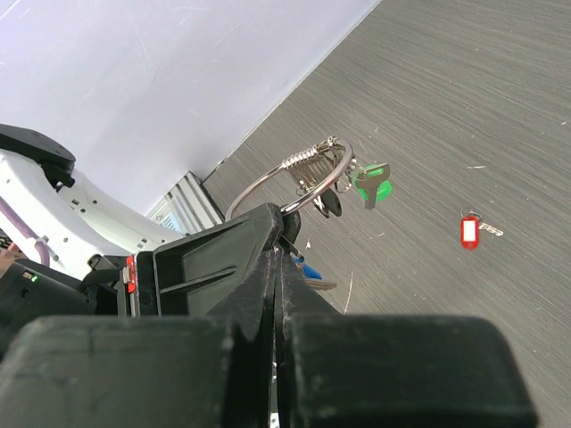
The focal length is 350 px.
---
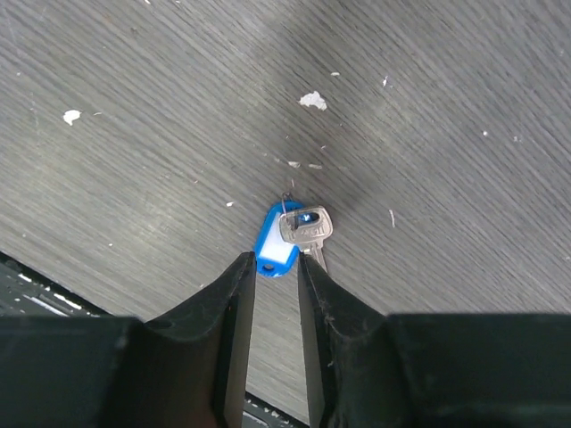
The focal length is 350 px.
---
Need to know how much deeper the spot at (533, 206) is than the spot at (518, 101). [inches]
Close to 0.9 in.
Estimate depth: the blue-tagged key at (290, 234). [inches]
6.7 in, roughly.
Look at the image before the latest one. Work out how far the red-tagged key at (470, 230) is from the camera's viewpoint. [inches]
I'd estimate 19.4 in.
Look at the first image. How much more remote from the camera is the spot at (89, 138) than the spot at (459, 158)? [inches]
The gap is 6.2 in.
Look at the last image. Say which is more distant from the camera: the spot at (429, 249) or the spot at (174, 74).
The spot at (429, 249) is the more distant one.
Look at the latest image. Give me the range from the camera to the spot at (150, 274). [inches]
About 8.0 in from the camera.
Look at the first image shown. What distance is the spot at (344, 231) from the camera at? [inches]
I'd say 23.5 in.
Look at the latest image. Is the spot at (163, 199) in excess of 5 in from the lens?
Yes.
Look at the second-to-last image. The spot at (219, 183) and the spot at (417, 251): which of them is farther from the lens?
I'd go with the spot at (219, 183).
